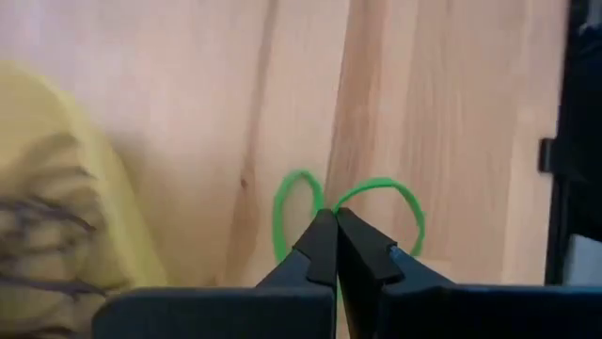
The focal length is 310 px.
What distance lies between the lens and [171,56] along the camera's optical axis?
14.3 centimetres

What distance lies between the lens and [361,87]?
17.7 cm

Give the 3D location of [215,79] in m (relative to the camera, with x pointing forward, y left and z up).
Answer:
(0.150, 0.043, 0.046)

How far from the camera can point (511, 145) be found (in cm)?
21.7

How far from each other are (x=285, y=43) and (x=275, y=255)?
112mm

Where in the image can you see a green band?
(380, 182)

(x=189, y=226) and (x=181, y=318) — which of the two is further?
(x=189, y=226)

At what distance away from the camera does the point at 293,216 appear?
0.531 ft

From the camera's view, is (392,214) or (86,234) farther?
(392,214)

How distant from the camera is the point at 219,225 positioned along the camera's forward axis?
0.149 metres

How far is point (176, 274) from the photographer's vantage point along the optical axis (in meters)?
0.142

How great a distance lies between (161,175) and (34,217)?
1.91 inches

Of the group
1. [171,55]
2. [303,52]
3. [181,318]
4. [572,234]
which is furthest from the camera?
[572,234]

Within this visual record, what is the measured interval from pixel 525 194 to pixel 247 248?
0.204 meters

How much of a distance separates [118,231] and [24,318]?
0.151 ft

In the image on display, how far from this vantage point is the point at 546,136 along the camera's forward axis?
0.230 metres

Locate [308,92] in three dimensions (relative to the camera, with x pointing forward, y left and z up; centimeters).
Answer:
(16.6, -0.3, 4.4)

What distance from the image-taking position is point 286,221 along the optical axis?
6.32 inches
